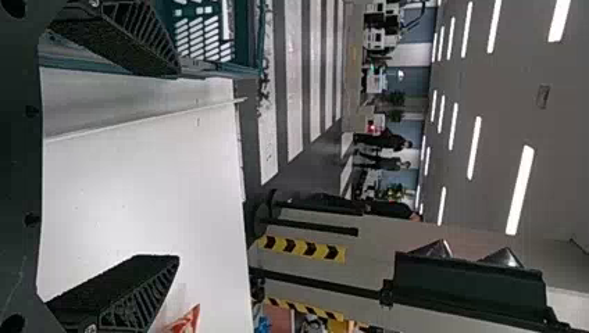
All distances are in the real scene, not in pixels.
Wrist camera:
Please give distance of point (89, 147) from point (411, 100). 45.6 ft
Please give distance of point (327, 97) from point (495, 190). 9.8 ft
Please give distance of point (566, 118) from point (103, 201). 12.7 ft
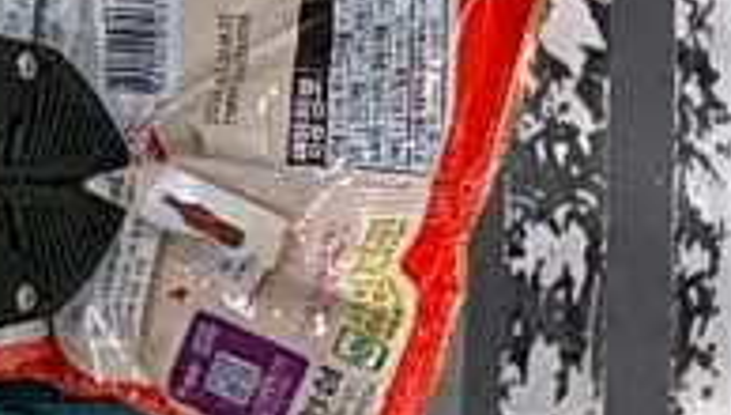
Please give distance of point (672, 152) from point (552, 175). 1.9 ft
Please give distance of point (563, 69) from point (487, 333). 2.2 ft
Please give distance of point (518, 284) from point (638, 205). 1.8 ft
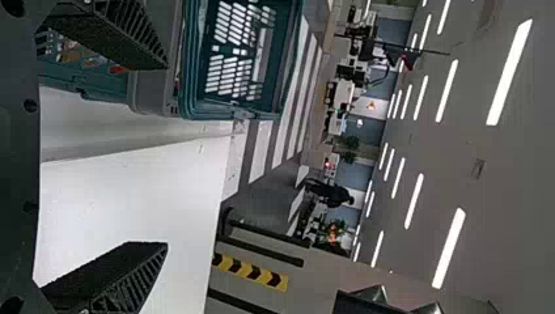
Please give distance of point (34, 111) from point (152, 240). 1.3 ft
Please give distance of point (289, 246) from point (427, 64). 24.4 ft
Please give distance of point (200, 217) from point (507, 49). 15.5 ft
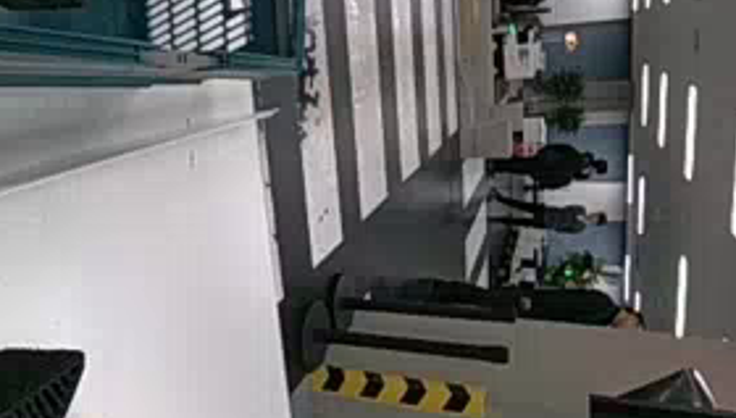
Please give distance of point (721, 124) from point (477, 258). 10.6 ft
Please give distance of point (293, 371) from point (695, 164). 22.7 ft
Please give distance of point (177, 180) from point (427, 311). 8.2 ft
